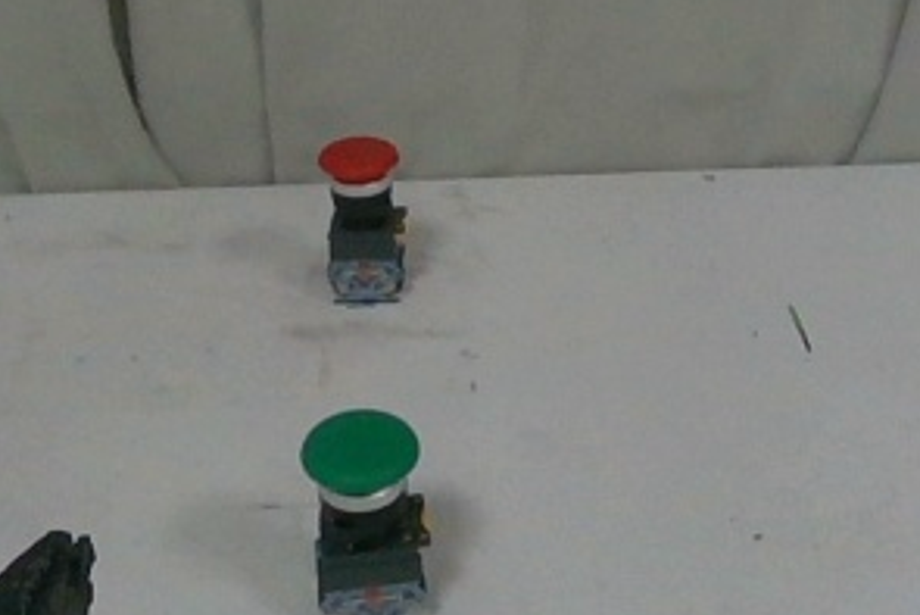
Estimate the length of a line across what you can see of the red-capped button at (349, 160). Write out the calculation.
Real span ≈ 3.7 cm
Edges: (319, 160), (397, 160)
Span in pixels = 397 - 319 = 78 px
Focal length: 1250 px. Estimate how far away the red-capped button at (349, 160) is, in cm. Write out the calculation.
Distance = focal length · real span / span in pixels = 1250 · 3.7 / 78 = 59.3 cm
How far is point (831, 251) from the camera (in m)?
0.644
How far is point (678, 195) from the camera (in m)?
0.701
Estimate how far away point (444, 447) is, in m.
0.519
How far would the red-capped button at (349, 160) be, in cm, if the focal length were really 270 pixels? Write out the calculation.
Distance = focal length · real span / span in pixels = 270 · 3.7 / 78 = 12.8 cm
